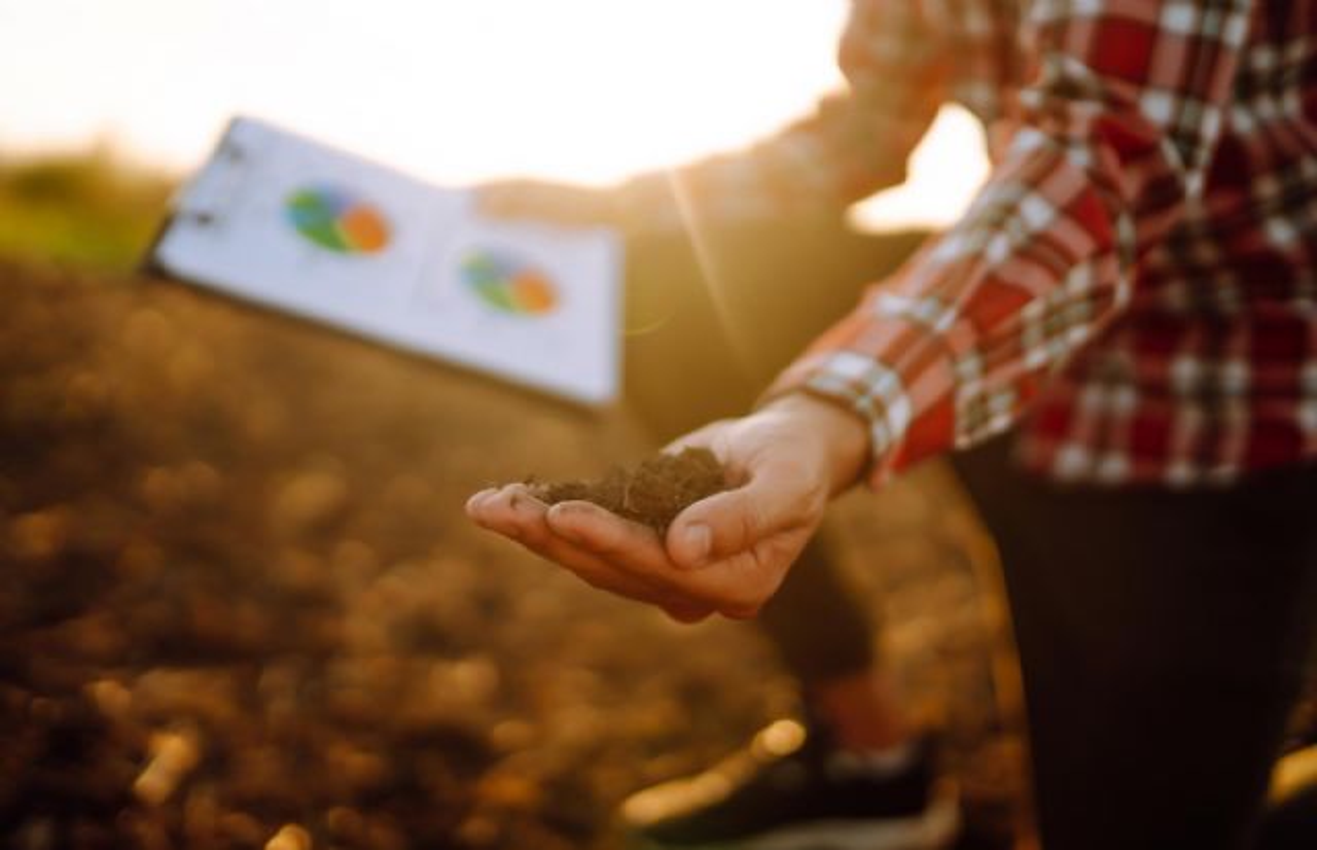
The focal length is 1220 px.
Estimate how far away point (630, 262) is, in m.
0.835
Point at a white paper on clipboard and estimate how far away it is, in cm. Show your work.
Location: (398, 262)
Endpoints: (184, 192), (616, 332)
Span in pixels = √((616 - 184)² + (332 - 192)²) = 454 px
Physical span ≈ 29.5 cm
Distance from the camera = focal length · physical span / span in pixels = 1220 · 29.5 / 454 = 79.3 cm
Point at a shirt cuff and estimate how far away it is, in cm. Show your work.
Location: (883, 390)
Endpoints: (811, 350), (953, 431)
Span in pixels = √((953 - 811)² + (431 - 350)²) = 163 px
Physical span ≈ 6.3 cm
Distance from the camera = focal length · physical span / span in pixels = 1220 · 6.3 / 163 = 47.2 cm
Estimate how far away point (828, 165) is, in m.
0.764
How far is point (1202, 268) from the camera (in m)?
0.589
